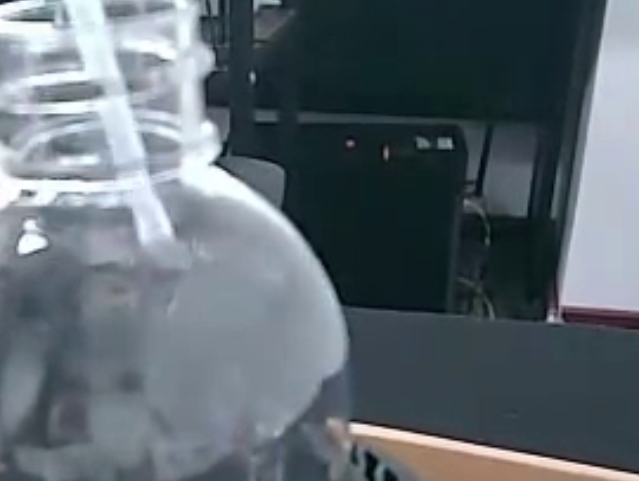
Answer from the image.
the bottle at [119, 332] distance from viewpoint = 3.7 inches
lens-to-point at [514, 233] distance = 74.0 inches
